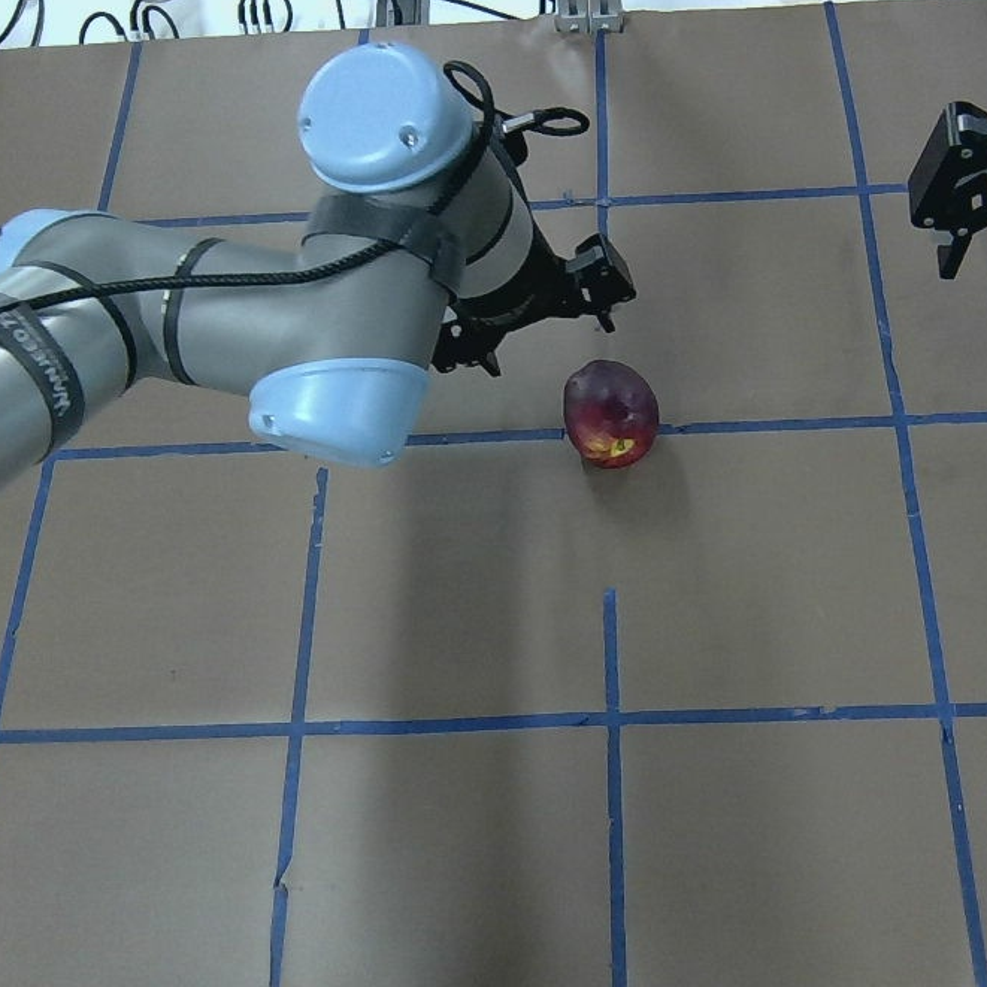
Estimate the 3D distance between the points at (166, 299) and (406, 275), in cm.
11.3
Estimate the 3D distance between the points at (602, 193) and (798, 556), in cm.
39.4
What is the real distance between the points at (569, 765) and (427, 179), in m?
0.461
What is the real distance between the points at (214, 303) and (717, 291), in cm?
54.4
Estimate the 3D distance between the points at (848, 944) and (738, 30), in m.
0.837
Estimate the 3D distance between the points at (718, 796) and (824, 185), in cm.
56.2
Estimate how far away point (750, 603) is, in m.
0.817
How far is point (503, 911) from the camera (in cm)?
73.7
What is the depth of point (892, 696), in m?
0.778
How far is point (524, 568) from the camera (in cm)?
83.7
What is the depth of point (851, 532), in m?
0.837
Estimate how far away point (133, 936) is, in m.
0.741
